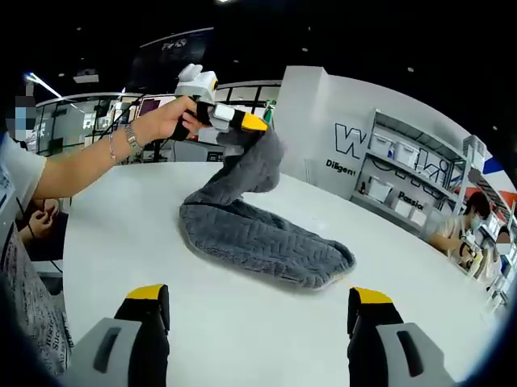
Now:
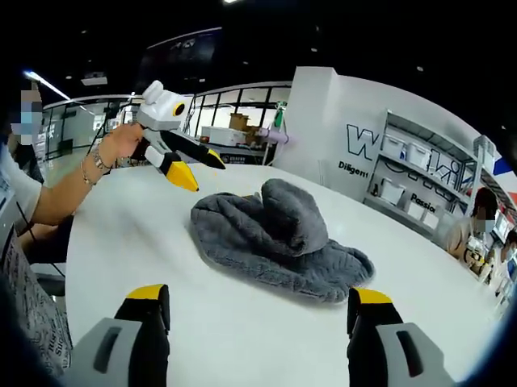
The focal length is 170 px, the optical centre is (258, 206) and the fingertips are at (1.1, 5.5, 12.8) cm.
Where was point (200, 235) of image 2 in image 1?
[188, 227]
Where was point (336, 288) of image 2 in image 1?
[315, 274]
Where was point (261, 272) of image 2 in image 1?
[244, 260]
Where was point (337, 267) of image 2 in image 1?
[318, 257]
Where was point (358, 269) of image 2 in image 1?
[338, 260]
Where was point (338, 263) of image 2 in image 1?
[320, 253]
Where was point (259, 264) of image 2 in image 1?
[243, 252]
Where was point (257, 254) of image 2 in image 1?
[241, 243]
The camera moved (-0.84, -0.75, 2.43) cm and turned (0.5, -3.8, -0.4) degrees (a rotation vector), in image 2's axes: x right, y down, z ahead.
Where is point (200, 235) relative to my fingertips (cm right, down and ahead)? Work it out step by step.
In image 1: (188, 227)
Lens distortion: small
Without the rotation = (188, 227) rotated by (-0.5, 3.8, 0.4) degrees = (201, 228)
Shift in y = 228 - 235 = -7 px, too small to triangulate
Depth by eye ≈ 26.3 cm
Right of the camera ≈ -9.4 cm
Down from the camera ≈ 4.6 cm
Offset = (right, down, depth) - fingertips = (-9.4, 4.6, 26.3) - (1.1, 5.5, 12.8) = (-10.5, -0.9, 13.5) cm
Is that point where the fingertips would close? no
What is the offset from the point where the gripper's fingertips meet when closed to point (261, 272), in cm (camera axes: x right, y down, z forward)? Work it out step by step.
In image 1: (244, 260)
Lens distortion: too large to triangulate
Depth by eye ≈ 22.2 cm
Right of the camera ≈ 0.4 cm
Down from the camera ≈ 9.1 cm
Offset = (right, down, depth) - fingertips = (0.4, 9.1, 22.2) - (1.1, 5.5, 12.8) = (-0.7, 3.6, 9.4) cm
Is that point where the fingertips would close? no
